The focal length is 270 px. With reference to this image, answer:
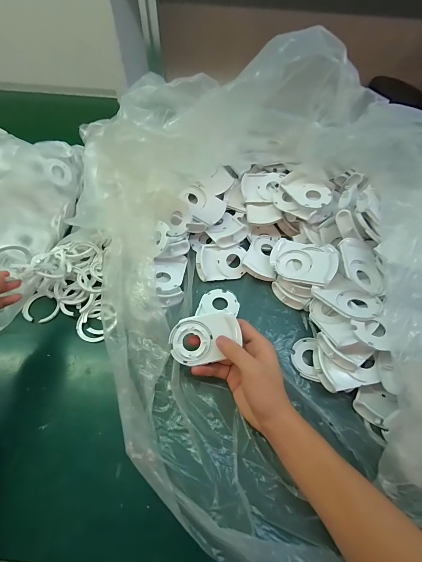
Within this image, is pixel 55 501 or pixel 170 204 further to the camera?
pixel 170 204

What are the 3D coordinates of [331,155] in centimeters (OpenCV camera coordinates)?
(18.4, -19.3, 41.4)

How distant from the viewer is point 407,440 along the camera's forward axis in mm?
282

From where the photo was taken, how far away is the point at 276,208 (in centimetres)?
45.6

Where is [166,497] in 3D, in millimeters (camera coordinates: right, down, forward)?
(-44, 214, 268)

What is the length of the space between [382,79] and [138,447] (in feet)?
5.950

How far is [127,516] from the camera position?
292 mm

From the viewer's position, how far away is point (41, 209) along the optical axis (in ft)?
1.487

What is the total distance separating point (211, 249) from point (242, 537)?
34.3cm

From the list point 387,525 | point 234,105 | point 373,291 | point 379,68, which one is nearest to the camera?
point 387,525

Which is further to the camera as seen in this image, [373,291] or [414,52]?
[414,52]

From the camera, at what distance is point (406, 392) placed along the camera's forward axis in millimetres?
287

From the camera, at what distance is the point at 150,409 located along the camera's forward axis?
1.054 ft

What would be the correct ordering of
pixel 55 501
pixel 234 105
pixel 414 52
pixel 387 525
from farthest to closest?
1. pixel 414 52
2. pixel 234 105
3. pixel 55 501
4. pixel 387 525

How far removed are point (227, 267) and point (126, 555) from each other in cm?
36.0

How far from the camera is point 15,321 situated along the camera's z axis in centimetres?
38.2

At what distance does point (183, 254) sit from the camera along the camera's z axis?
43.4cm

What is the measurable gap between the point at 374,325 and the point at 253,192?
0.278m

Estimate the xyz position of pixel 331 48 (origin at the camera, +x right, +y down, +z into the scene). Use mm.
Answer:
(169, -326, 379)

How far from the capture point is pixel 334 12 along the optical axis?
1.452 m

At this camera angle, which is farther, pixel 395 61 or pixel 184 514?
pixel 395 61

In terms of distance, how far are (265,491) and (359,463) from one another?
0.359 feet

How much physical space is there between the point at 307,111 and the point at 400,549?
55.1cm
